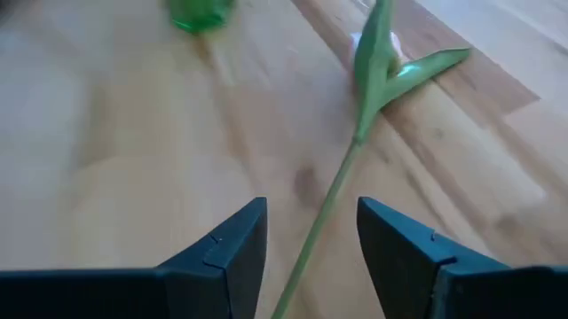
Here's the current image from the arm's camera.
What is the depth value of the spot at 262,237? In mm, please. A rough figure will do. 89
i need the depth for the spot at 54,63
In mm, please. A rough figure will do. 298
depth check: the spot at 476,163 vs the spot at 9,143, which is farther spot at 9,143
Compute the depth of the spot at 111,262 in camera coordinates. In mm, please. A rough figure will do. 170
